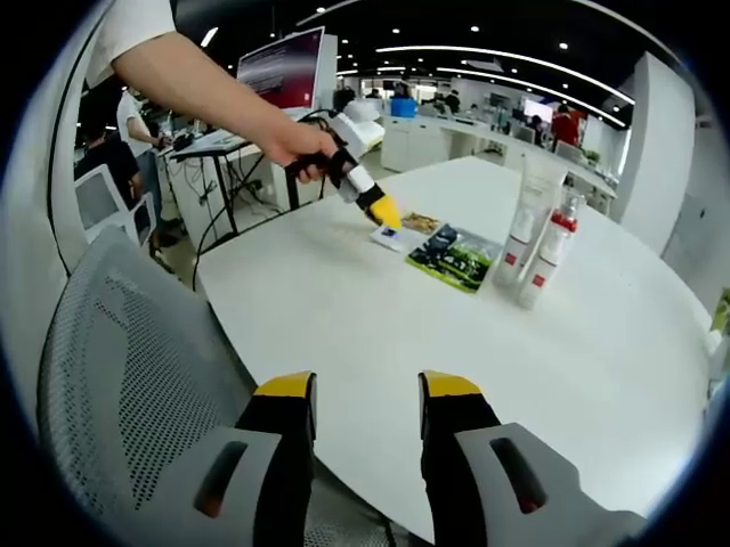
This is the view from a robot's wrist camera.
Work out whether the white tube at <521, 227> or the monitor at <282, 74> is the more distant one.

the monitor

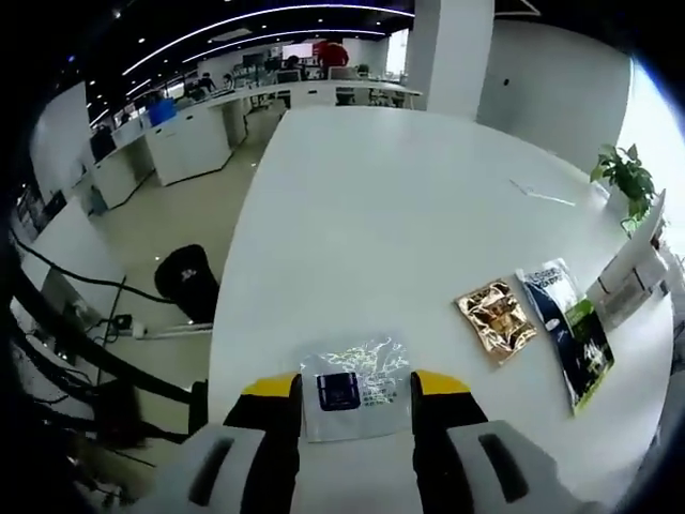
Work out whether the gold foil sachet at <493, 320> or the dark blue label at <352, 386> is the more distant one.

the gold foil sachet

